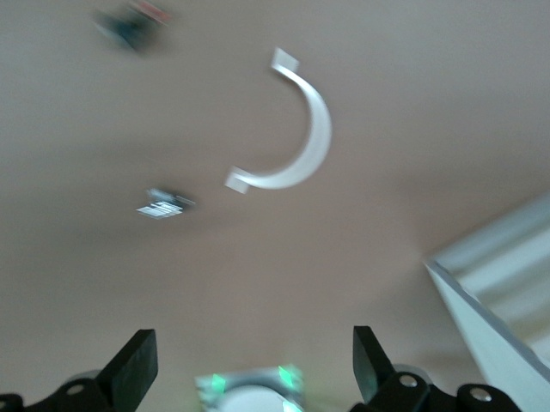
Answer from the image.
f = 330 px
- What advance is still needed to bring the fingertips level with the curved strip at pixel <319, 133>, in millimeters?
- ~315 mm
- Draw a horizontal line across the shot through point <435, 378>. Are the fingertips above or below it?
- Above
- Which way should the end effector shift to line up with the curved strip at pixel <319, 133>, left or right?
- Right
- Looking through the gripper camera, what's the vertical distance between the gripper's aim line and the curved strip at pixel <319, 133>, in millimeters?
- Up: 142 mm
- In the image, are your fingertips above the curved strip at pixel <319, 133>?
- No
